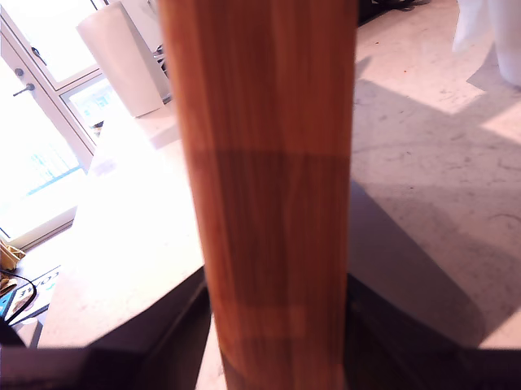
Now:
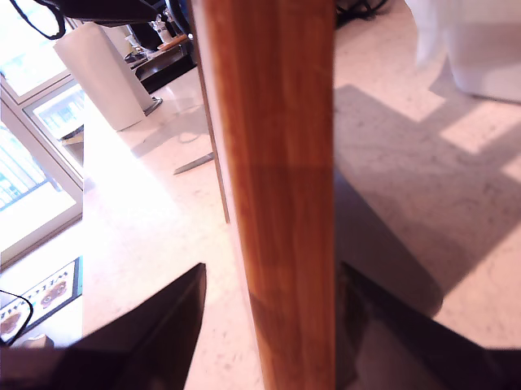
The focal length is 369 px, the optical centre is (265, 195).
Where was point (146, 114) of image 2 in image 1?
[165, 103]
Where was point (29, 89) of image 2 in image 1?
[68, 76]
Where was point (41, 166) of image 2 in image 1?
[74, 153]
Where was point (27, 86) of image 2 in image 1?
[65, 73]
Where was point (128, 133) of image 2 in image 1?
[145, 120]
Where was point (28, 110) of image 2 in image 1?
[65, 97]
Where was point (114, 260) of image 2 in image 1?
[97, 251]
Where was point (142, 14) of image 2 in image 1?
out of view
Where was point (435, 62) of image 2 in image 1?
[479, 52]
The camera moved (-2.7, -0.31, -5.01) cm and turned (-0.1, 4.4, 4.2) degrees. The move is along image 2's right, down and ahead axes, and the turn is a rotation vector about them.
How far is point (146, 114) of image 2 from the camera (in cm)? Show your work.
Match in image 1: (165, 103)
Lens distortion: small
Without the rotation = (165, 103) rotated by (0.1, -4.4, -4.2) degrees = (127, 109)
Parallax in x = 127 - 146 = -19 px
Pixels from centre = 127 - 265 = -138 px
Depth = (focal length · move right - pixels from centre · move ahead) / parallax = (369 · (-2.7) - (-138) · (-5.01)) / (-19) = (-996.3 - 691.38) / (-19) = -1687.68 / (-19) = 88.8 cm
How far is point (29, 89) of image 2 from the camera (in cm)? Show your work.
Match in image 1: (68, 76)
Lens distortion: small
Without the rotation = (68, 76) rotated by (0.1, -4.4, -4.2) degrees = (21, 86)
Parallax in x = 21 - 29 = -8 px, too small to triangulate
Depth by eye ≈ 242.9 cm
